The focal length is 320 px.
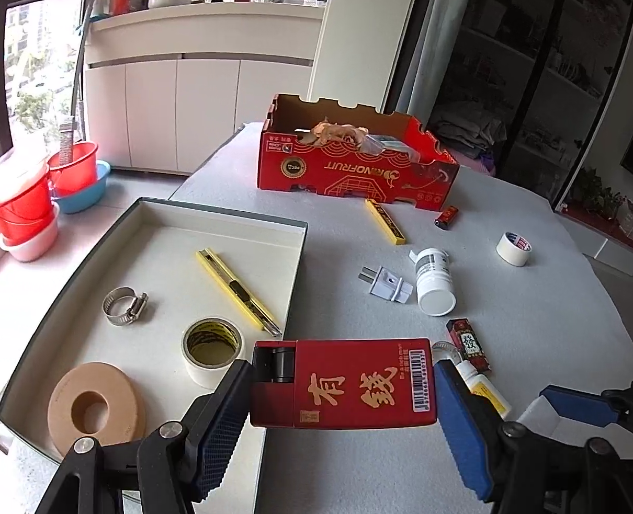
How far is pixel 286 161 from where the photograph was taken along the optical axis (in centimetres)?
42.6

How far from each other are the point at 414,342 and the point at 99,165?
1.716 m

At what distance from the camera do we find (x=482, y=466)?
58 millimetres

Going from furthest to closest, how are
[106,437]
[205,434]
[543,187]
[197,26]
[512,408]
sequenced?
[543,187] → [197,26] → [512,408] → [106,437] → [205,434]

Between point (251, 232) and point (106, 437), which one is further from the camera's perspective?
point (251, 232)

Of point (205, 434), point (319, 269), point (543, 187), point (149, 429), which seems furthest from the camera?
point (543, 187)

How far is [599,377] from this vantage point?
26.8 centimetres

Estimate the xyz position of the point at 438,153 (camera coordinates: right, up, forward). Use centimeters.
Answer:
(20.1, 17.7, 49.5)

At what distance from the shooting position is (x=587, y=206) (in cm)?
150.8

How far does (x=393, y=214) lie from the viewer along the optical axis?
1.506 ft

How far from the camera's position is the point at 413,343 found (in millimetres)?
113

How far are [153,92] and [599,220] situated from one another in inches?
103.93

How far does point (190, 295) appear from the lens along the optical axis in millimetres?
283

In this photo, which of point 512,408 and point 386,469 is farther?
point 512,408

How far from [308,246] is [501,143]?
1274mm

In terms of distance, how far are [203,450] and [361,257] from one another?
0.320 metres

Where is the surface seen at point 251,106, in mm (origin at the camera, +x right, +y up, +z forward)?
(-268, 608, 1184)

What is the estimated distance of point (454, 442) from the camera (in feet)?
0.257

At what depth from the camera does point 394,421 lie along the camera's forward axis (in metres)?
0.097

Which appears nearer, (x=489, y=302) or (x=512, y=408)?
(x=512, y=408)

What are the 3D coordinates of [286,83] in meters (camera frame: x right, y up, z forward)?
(-0.124, 0.669, 1.107)

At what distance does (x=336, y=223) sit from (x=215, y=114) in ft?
3.536

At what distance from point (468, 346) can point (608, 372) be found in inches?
9.98
